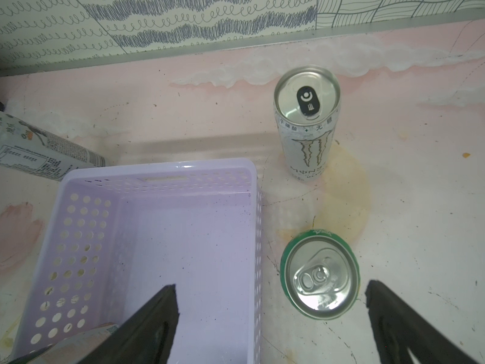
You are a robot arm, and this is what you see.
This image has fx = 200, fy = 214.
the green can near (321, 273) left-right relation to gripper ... right
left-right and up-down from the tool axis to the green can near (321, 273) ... right: 3.8 centimeters / down: 4.3 centimeters
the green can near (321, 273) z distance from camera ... 15.6 centimeters
